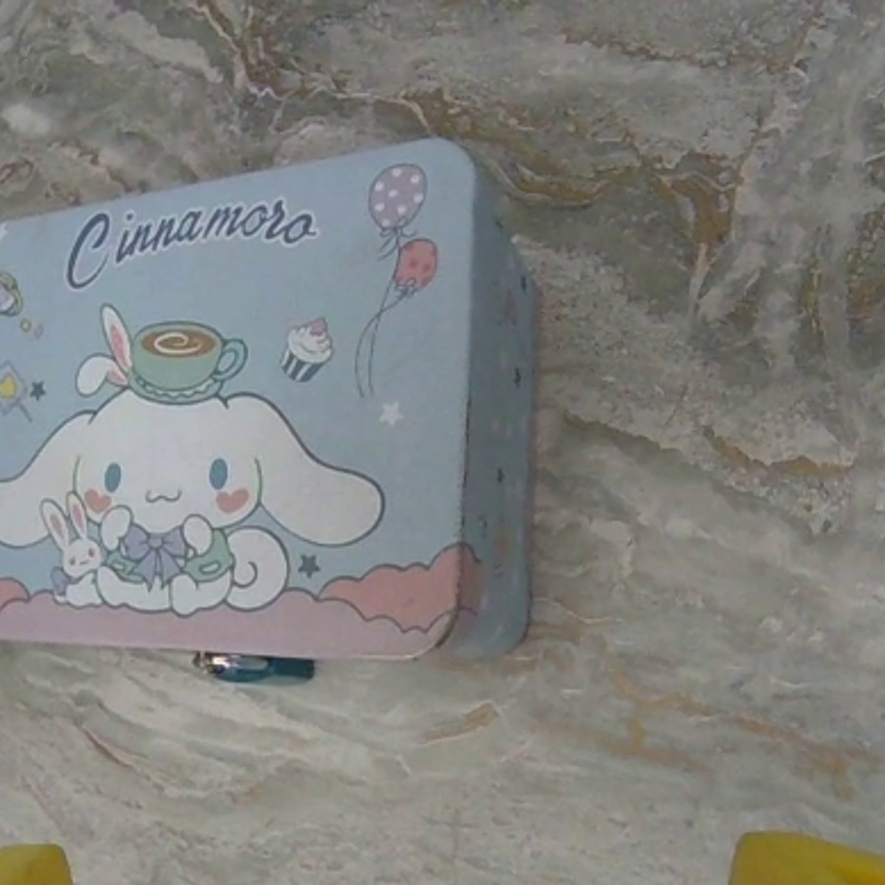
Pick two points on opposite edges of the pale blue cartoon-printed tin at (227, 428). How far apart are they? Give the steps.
Physical size ≈ 12.6 cm
Opposite edges: (222, 649), (234, 178)
Apparent size = √((234 - 222)² + (649 - 178)²) = 471 px
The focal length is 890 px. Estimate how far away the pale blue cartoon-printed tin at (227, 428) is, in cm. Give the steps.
Distance = focal length · physical size / apparent size = 890 · 12.6 / 471 = 23.8 cm
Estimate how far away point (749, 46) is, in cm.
26.6
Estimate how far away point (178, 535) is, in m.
0.233
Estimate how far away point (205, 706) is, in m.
0.310
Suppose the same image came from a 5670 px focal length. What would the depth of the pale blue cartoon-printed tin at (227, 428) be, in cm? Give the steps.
Distance = focal length · physical size / apparent size = 5670 · 12.6 / 471 = 151.7 cm
